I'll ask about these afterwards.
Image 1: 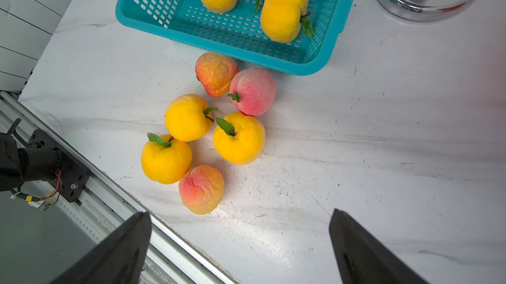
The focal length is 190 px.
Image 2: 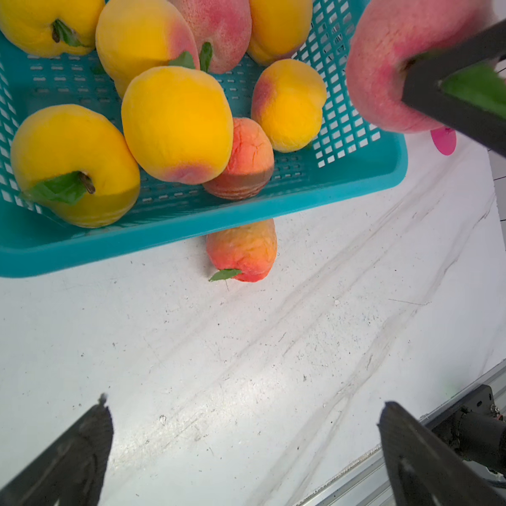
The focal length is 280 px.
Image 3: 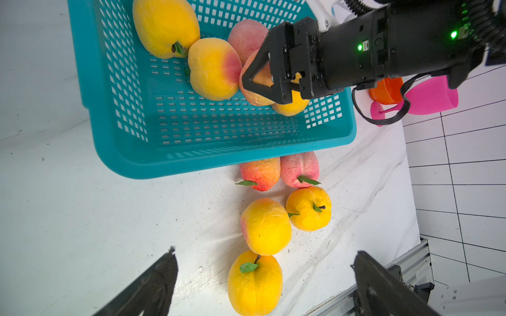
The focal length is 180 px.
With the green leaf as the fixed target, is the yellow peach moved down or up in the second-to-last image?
down

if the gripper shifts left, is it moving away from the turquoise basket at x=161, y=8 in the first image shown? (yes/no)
no

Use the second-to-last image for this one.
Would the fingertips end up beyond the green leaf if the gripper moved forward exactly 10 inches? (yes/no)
yes

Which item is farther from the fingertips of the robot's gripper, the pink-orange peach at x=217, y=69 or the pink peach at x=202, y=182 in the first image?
the pink-orange peach

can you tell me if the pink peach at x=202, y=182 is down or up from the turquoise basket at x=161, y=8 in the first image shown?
down

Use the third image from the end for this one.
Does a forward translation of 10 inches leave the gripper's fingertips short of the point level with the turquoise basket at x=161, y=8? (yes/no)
yes

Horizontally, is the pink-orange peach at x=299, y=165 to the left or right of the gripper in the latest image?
right

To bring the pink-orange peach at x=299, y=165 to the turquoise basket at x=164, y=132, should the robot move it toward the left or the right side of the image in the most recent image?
left

